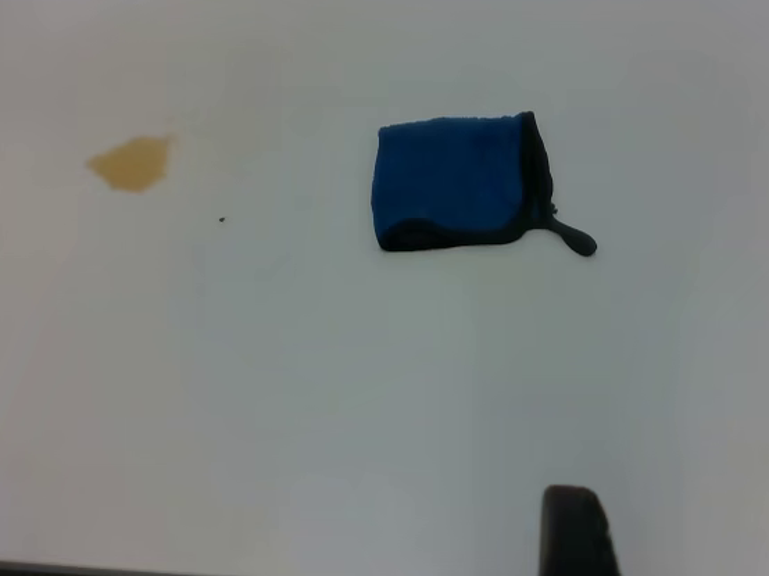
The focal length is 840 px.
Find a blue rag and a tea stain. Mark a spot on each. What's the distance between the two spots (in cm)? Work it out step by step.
Blue rag: pixel (453, 182), depth ≈ 59.2 cm
Tea stain: pixel (133, 164), depth ≈ 62.9 cm
Gap across the image ≈ 23.6 cm
Depth gap = 62.9 - 59.2 = 3.7 cm
Distance = sqrt(gap across the image^2 + depth gap^2) = sqrt(23.6^2 + 3.7^2) = 23.9 cm
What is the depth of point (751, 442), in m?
0.500
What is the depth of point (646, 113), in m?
0.638
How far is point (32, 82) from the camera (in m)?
0.676
